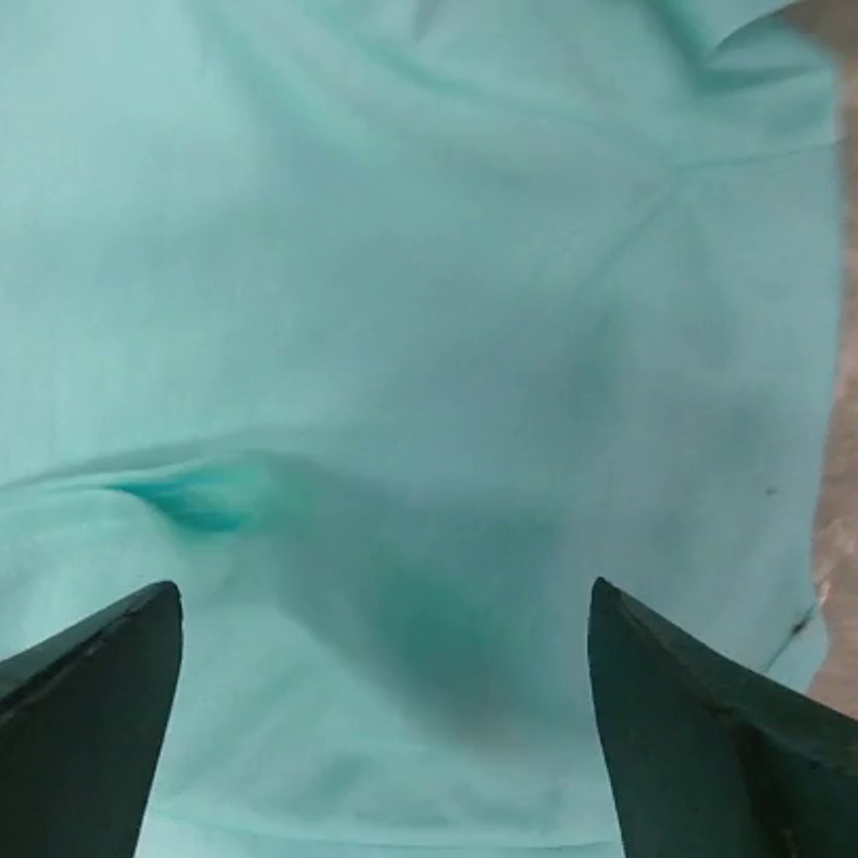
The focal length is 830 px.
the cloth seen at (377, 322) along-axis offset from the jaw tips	0.08 m
